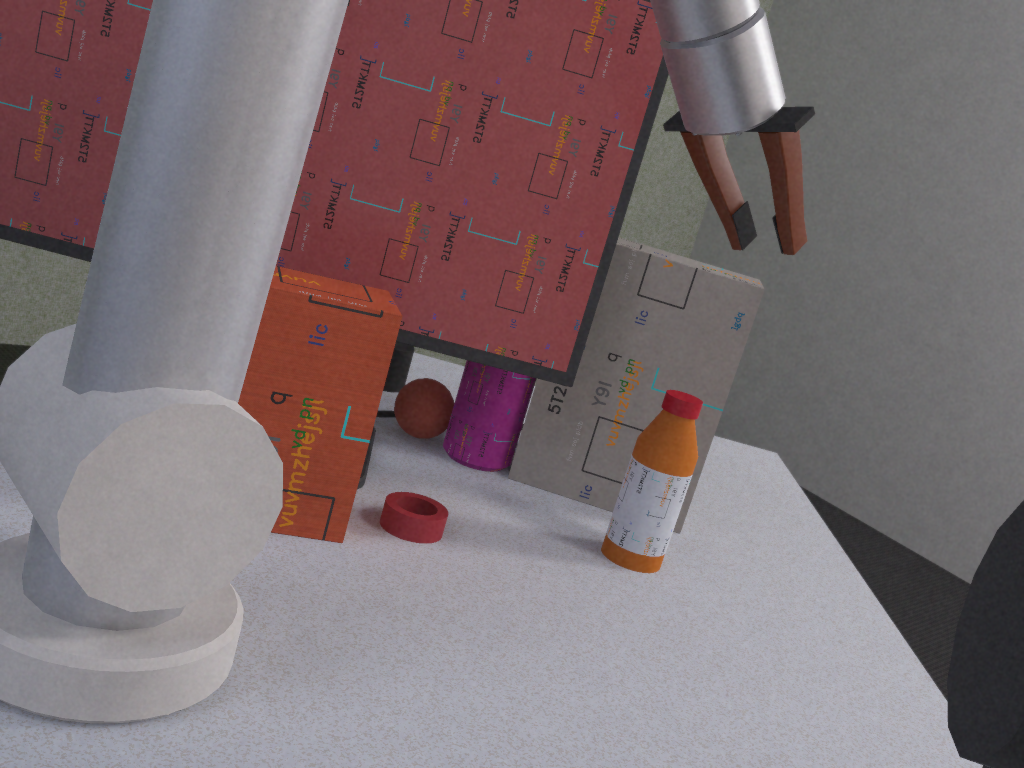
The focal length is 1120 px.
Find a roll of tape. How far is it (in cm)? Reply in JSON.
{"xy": [413, 517], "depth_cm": 82.1}
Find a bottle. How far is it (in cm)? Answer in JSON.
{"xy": [654, 486], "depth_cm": 87.4}
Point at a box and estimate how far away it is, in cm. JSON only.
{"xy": [632, 369], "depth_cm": 97.7}
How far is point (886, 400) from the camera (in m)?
3.883
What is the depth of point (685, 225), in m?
4.575
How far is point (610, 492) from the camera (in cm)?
100.4
